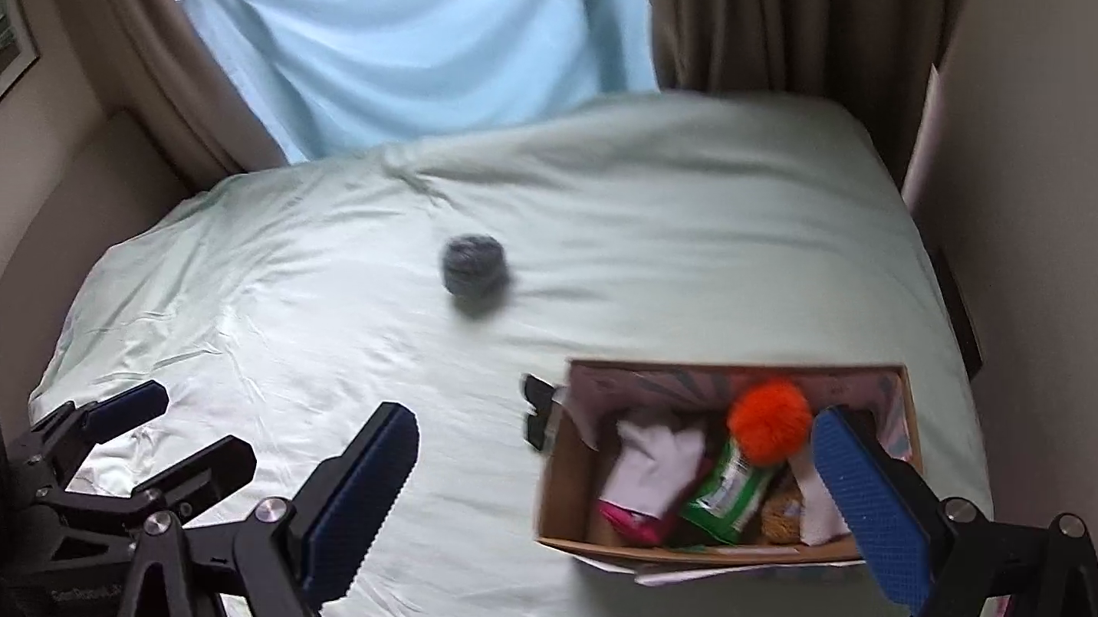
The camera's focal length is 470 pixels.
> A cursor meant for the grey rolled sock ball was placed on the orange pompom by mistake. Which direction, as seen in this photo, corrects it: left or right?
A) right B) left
B)
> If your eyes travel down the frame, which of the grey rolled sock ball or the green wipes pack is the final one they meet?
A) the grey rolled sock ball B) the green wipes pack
B)
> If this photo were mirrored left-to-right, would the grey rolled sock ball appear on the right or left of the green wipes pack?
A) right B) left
A)
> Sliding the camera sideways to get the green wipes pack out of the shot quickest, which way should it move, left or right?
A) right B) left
B)
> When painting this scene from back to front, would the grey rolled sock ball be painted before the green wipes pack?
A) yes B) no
A)
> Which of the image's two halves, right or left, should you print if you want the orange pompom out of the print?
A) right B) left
B)
